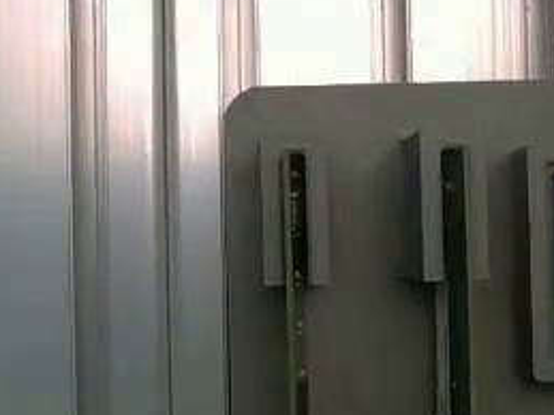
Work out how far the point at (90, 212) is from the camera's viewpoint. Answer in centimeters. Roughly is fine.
That's 22 cm.
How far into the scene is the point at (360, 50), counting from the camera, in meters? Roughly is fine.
Looks like 0.22 m.
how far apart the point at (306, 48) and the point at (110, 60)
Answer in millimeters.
Close to 52 mm.
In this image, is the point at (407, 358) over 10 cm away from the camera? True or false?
True
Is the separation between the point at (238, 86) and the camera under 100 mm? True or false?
False
